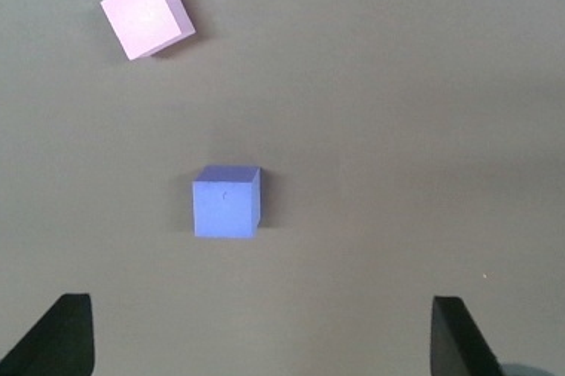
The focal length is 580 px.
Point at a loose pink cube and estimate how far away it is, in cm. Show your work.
Location: (146, 15)
Endpoints: (114, 33), (181, 0)
Apparent size = √((181 − 114)² + (33 − 0)²) = 75 px
Physical size ≈ 7.4 cm
Depth = focal length × physical size / apparent size = 580 × 7.4 / 75 = 57.2 cm
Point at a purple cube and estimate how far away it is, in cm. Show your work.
Location: (226, 201)
Endpoints: (226, 165), (226, 238)
Apparent size = 238 − 165 = 73 px
Physical size ≈ 7.8 cm
Depth = focal length × physical size / apparent size = 580 × 7.8 / 73 = 62.0 cm
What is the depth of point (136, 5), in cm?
55.6
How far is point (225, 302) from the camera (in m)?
0.665
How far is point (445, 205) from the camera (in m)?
0.626
